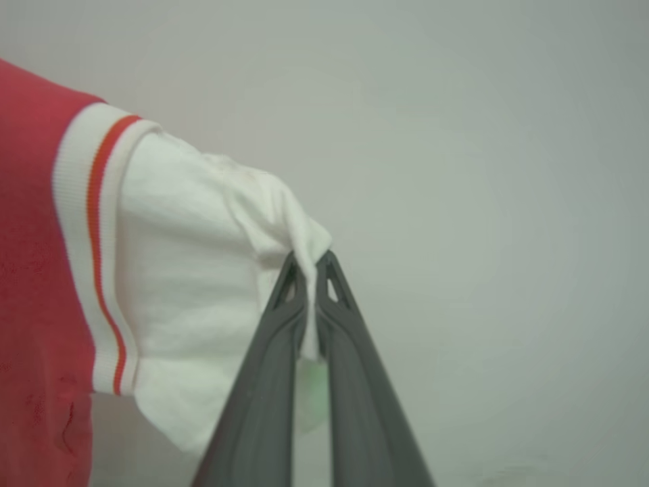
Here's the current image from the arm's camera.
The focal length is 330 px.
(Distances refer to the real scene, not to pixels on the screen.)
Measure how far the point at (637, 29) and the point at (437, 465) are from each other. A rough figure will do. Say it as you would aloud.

Forty-four centimetres.

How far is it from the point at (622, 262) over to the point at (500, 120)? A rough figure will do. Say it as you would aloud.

Eighteen centimetres.

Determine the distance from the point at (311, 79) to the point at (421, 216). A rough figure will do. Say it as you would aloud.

Fourteen centimetres.

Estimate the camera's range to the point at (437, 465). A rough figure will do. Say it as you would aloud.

Thirty-six centimetres.

